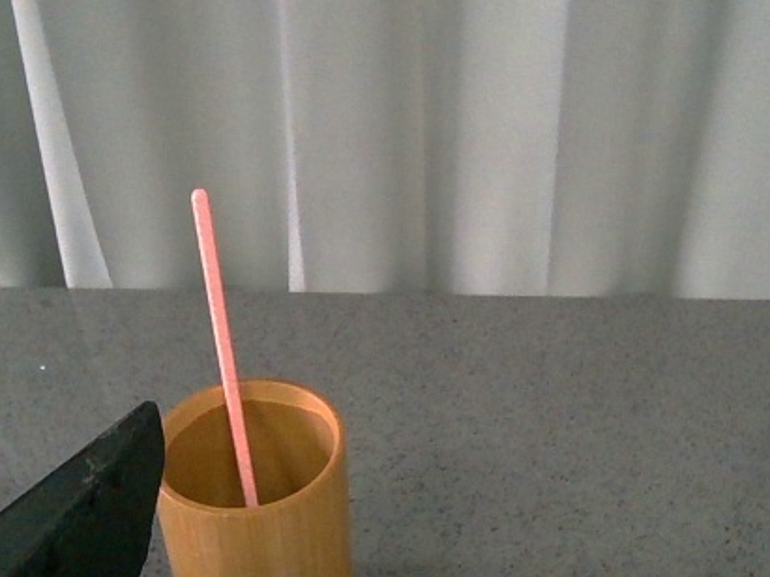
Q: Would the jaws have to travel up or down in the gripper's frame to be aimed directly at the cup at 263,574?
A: Go down.
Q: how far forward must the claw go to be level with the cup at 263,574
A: About 4.5 inches, forward only.
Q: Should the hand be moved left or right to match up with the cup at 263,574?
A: Should be left.
